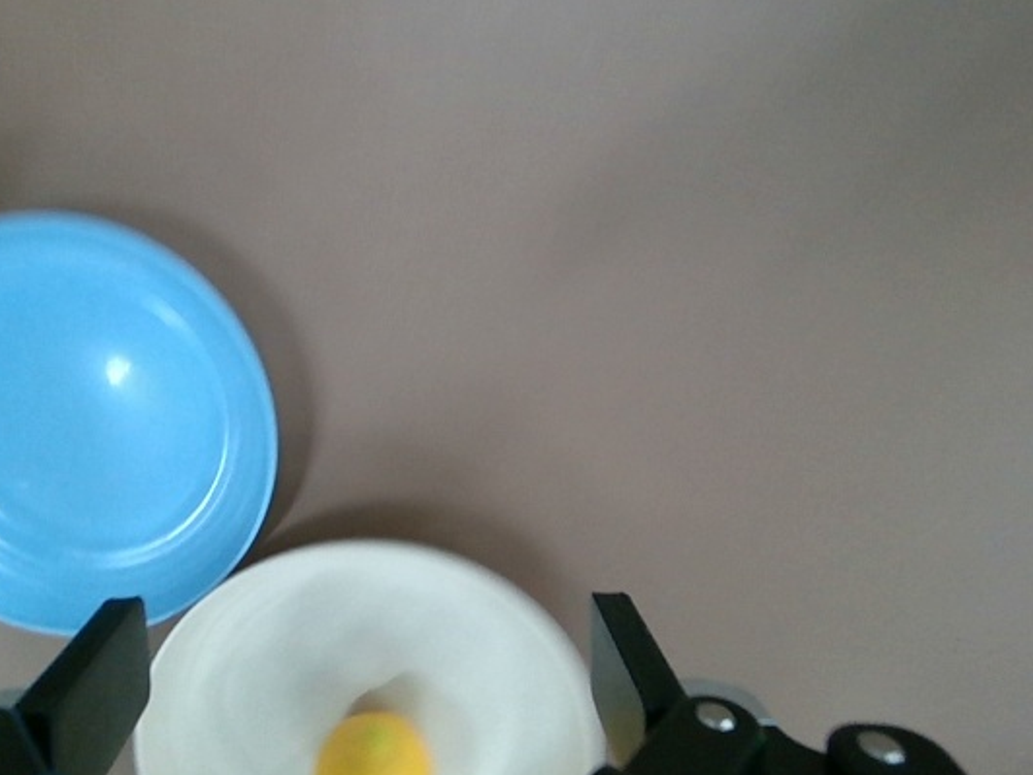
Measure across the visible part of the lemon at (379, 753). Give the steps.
True span: about 5.0 cm
Edge pixels: (319, 753), (430, 753)
Span in the image = 430 - 319 = 111 px
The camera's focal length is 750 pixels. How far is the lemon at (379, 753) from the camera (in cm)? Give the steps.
Depth = focal length * true span / span in the image = 750 * 5.0 / 111 = 33.8 cm
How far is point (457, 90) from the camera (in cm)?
32.7
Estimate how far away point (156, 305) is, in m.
0.339
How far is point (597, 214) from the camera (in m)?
0.335
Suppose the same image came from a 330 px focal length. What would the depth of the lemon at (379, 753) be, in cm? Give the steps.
Depth = focal length * true span / span in the image = 330 * 5.0 / 111 = 14.9 cm
